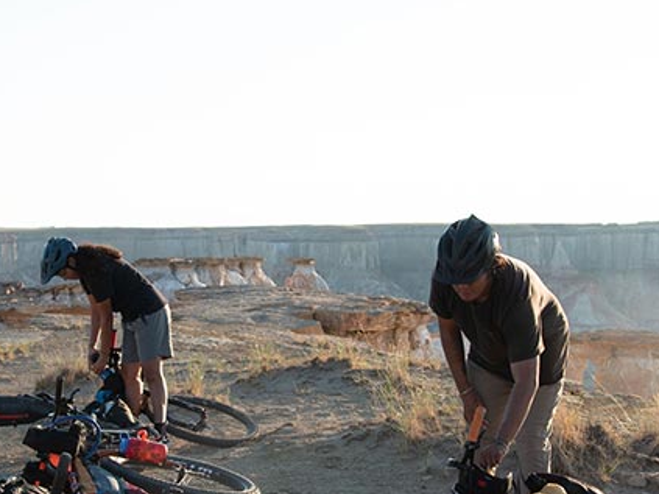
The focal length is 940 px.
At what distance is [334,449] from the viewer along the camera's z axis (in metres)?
7.71

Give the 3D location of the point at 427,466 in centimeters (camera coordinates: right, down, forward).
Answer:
(73, 163, 691)

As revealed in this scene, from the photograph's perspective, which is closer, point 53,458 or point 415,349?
point 53,458

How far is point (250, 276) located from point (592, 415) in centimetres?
3760

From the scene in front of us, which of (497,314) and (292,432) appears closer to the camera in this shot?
(497,314)

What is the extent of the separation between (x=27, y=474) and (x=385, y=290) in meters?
75.5

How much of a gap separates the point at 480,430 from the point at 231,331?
1412 cm

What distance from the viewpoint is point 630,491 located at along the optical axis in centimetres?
630

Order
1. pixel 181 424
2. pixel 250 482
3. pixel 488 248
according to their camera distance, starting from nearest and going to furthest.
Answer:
1. pixel 488 248
2. pixel 250 482
3. pixel 181 424

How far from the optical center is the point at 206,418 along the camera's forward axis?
8564 mm

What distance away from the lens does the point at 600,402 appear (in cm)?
987

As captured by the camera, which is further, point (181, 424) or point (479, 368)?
point (181, 424)

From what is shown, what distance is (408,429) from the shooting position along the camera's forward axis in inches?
293

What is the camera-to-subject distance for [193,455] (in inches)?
309

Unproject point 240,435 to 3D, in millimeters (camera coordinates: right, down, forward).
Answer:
(-806, 1714, 8391)

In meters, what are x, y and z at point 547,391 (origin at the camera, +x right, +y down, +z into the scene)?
(1.12, 0.75, 4.89)

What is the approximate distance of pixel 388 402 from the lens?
8.83 m

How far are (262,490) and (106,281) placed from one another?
1.87m

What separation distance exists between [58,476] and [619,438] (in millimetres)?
4643

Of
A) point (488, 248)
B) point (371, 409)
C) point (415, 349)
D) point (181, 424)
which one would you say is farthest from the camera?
point (415, 349)

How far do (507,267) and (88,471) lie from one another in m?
2.40

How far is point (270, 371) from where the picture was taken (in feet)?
37.9

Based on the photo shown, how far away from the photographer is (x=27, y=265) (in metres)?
78.3
